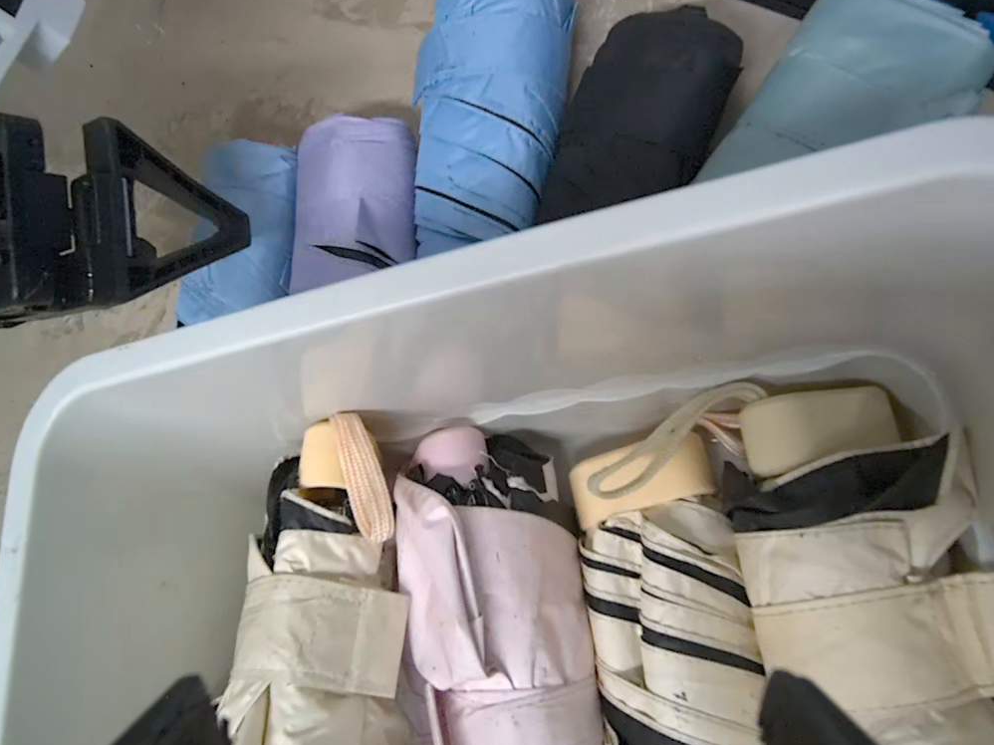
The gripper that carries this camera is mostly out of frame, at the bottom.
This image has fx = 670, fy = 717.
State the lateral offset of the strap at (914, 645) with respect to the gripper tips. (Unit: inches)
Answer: 4.6 in to the right.
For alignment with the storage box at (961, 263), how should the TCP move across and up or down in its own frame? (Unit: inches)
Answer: 4.4 in to the right and 1.2 in up.
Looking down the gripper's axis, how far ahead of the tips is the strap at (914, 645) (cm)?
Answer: Approximately 7.1 cm.
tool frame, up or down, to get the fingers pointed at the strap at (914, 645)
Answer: Down.
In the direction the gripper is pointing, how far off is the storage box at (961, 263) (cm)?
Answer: Approximately 9.0 cm.
